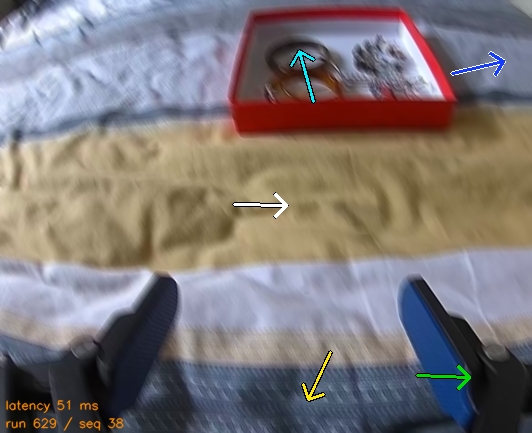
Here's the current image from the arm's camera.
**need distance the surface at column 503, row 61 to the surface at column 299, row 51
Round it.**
28 centimeters

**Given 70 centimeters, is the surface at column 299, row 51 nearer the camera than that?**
Yes

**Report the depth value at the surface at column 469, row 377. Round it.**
Estimated at 6 centimeters.

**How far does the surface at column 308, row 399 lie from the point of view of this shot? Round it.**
Depth: 16 centimeters.

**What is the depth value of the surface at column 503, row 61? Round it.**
The depth is 34 centimeters.

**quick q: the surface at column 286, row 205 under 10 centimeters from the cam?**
No

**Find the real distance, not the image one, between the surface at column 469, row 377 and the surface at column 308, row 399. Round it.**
Estimated: 12 centimeters.

